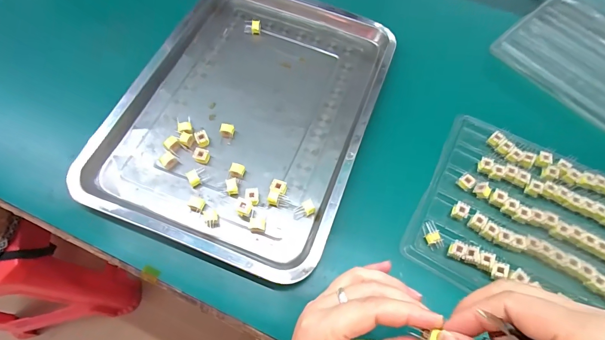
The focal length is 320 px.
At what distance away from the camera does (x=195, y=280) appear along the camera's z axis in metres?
0.320

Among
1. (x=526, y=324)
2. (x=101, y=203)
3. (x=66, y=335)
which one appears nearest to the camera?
(x=526, y=324)

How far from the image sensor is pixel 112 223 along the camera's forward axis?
33.3cm

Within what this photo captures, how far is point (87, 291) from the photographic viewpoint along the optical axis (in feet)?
2.647

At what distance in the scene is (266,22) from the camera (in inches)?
18.63

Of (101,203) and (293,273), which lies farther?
(101,203)

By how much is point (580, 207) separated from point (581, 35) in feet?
0.944

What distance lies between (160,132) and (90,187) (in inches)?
3.88

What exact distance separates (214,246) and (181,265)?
0.039 m

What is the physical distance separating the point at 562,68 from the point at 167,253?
0.566m

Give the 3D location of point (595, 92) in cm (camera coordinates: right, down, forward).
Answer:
(40.2, -10.7, 43.7)

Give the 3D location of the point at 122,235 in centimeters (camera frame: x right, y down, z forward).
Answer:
(-18.7, 6.8, 33.0)

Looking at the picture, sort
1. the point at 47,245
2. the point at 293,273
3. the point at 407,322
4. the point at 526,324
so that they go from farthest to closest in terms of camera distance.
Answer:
the point at 47,245
the point at 293,273
the point at 407,322
the point at 526,324

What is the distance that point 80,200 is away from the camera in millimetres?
339

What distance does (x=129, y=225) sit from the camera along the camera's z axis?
333 millimetres

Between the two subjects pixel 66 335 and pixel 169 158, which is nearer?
pixel 169 158

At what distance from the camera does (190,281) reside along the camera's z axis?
0.321 metres

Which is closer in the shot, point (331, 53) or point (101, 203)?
point (101, 203)

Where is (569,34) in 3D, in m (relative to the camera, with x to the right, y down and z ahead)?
(0.396, -0.200, 0.472)

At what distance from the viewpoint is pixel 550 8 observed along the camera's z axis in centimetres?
49.3

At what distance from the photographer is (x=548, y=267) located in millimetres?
340

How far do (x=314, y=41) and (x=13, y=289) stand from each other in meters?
0.762

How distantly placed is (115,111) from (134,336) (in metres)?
0.881
